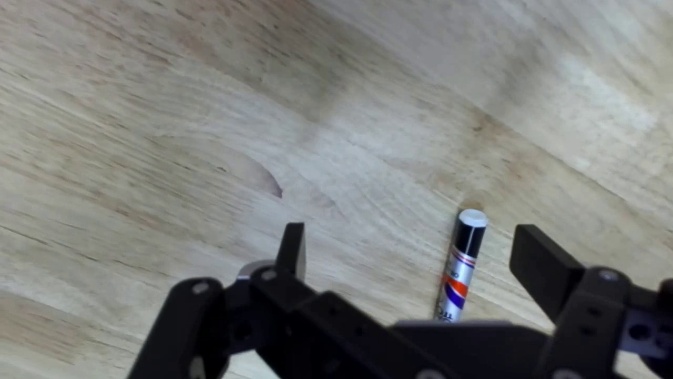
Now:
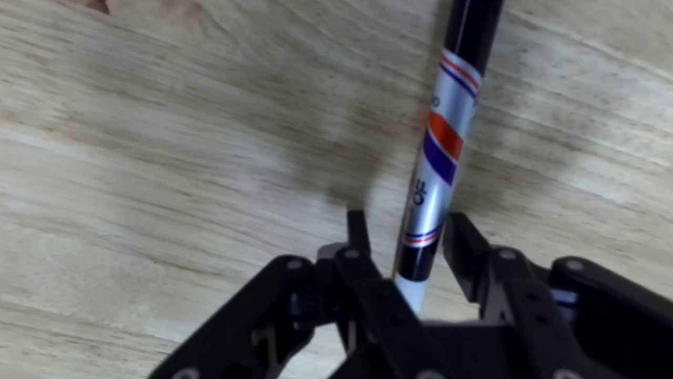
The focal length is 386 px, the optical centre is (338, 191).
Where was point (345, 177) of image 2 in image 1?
[389, 295]
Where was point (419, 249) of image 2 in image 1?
hidden
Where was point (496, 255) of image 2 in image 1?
on the gripper
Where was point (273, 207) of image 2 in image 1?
hidden
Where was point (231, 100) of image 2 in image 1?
[335, 247]
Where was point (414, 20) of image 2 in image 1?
[447, 225]
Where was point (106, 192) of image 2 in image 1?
hidden
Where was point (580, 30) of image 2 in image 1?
hidden
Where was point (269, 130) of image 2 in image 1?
[352, 265]
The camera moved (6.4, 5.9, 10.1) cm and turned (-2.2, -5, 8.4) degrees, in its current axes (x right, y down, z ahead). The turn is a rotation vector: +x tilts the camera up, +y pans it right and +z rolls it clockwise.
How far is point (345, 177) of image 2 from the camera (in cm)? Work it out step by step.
Match in image 1: (389, 295)
Lens distortion: small
With the camera's turn undone = (389, 295) rotated by (2.2, 5, -8.4) degrees = (437, 270)
Parallax in y = 270 - 177 = 93 px
Pixels from centre = 270 - 191 = 79 px
Depth = (focal length * move down - pixels from centre * move ahead) / parallax = (386 * 5.9 - 79 * 10.1) / 93 = (2277.4 - 797.9) / 93 = 1479.5 / 93 = 15.9 cm
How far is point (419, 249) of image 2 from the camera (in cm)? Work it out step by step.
Match in image 1: hidden, so can't triangulate
Depth by eye ≈ 15.5 cm
